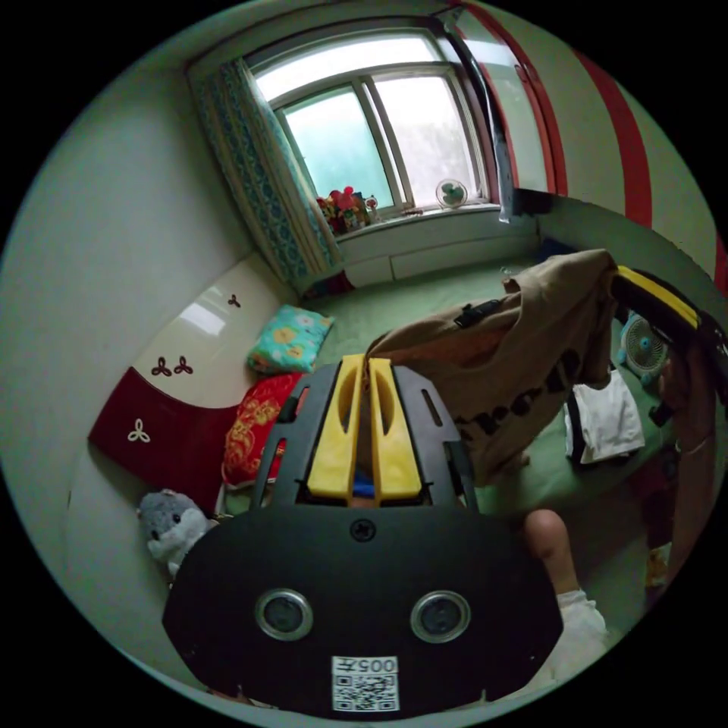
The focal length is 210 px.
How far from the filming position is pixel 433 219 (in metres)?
1.53

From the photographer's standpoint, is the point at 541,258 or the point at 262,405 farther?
the point at 541,258

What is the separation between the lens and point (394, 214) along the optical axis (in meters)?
1.67

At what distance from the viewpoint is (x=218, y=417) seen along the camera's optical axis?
37.08 inches

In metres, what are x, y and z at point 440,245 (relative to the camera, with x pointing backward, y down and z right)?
(-1.696, -1.132, 0.653)

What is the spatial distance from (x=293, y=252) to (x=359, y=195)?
0.79 meters

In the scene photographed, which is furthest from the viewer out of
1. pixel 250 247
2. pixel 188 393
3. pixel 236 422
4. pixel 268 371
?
pixel 250 247

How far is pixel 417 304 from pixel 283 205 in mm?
1365

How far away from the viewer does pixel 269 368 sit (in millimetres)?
1237

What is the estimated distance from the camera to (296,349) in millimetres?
1295

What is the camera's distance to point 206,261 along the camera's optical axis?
1039 millimetres

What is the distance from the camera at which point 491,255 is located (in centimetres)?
171.2

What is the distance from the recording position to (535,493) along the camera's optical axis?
0.54m

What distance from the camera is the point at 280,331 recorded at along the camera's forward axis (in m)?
1.34

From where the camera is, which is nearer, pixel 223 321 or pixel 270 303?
pixel 223 321

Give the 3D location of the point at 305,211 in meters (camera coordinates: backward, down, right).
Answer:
(-1.389, -1.256, -0.503)

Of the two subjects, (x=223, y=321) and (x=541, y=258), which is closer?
(x=223, y=321)

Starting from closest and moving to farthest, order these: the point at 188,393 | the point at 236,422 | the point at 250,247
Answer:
the point at 188,393, the point at 236,422, the point at 250,247

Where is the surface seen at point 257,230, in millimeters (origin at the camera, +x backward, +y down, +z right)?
(-1454, -1185, -957)

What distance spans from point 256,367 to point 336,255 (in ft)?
3.86

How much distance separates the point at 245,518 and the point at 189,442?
111.1cm

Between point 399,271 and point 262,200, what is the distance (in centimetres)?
138.6

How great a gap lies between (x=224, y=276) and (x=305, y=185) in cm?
99.6
